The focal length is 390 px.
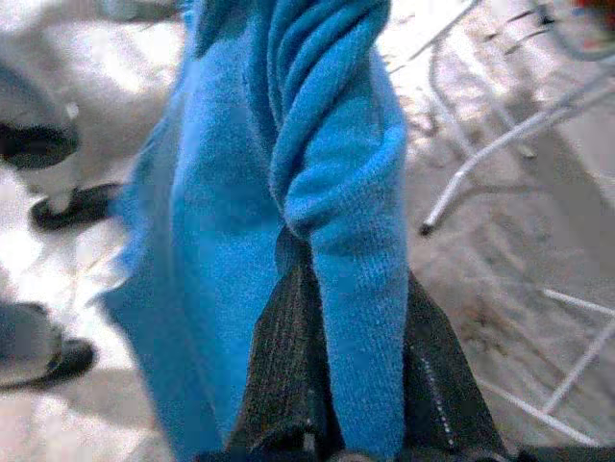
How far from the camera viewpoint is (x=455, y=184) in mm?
1012

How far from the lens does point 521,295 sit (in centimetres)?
106.1

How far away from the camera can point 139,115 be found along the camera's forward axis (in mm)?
897

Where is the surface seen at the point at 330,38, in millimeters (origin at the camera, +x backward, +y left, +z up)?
(-64, -4, 31)

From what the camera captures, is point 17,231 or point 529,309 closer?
point 17,231

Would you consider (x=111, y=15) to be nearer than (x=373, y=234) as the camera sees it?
No

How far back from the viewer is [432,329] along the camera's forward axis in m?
0.07

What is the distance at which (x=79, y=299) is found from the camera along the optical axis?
74.4 centimetres

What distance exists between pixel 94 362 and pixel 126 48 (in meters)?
0.71

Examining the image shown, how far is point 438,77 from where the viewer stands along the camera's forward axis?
119.8 cm

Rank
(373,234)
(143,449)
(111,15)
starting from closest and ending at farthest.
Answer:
1. (373,234)
2. (143,449)
3. (111,15)

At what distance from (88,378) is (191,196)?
0.76m

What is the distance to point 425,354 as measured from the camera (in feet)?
0.20

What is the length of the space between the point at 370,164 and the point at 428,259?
0.99 meters

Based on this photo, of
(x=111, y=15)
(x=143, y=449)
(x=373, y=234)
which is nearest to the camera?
(x=373, y=234)

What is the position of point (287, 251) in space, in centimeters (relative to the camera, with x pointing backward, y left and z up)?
(-9.6, 0.5, -0.6)

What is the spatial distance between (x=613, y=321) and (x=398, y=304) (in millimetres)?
1178

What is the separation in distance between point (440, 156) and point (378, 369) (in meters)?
1.14

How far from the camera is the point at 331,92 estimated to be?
0.06m

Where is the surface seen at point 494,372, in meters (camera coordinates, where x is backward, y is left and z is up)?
(-0.964, -0.466, -0.361)

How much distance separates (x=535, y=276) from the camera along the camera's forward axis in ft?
3.60

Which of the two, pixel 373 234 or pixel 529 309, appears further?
pixel 529 309

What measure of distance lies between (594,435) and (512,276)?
0.44 metres
